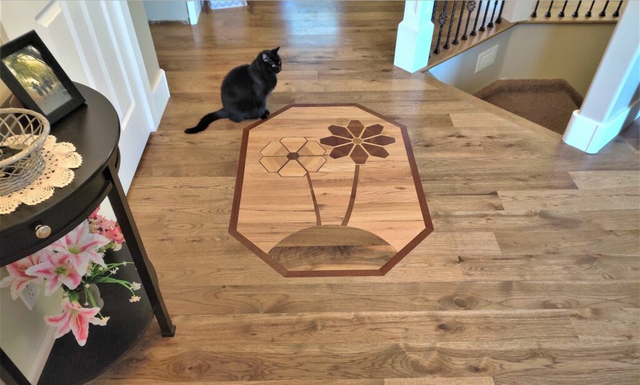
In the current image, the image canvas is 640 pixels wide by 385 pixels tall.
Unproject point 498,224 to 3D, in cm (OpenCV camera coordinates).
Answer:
(75, 13, 197)

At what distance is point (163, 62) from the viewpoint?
10.1 feet

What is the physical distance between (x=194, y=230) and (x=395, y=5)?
2.80 metres

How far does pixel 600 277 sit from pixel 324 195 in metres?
1.13

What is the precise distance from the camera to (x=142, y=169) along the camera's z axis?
2252mm

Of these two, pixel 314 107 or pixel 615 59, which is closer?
pixel 615 59

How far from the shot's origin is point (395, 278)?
176 centimetres

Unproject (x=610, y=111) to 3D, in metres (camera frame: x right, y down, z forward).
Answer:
(1.37, -0.38, 2.21)

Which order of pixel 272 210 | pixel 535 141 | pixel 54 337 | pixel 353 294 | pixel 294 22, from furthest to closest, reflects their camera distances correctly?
pixel 294 22
pixel 535 141
pixel 272 210
pixel 353 294
pixel 54 337

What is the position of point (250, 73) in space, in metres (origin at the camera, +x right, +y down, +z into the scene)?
(-0.36, -0.61, 2.42)

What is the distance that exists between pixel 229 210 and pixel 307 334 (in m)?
0.70

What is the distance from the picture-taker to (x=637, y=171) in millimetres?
2242

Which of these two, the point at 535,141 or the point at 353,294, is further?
the point at 535,141

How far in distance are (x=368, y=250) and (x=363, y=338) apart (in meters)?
0.39

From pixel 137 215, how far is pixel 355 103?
136 centimetres

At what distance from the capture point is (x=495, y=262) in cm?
182

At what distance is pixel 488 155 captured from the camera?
92.0 inches

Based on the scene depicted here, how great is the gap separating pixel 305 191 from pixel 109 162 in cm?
114

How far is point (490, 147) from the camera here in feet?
7.83

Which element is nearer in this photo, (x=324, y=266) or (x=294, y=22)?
(x=324, y=266)

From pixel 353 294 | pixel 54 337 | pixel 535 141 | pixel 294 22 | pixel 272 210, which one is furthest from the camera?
pixel 294 22

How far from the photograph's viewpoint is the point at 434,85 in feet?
9.42

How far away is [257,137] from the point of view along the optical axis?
2.46m
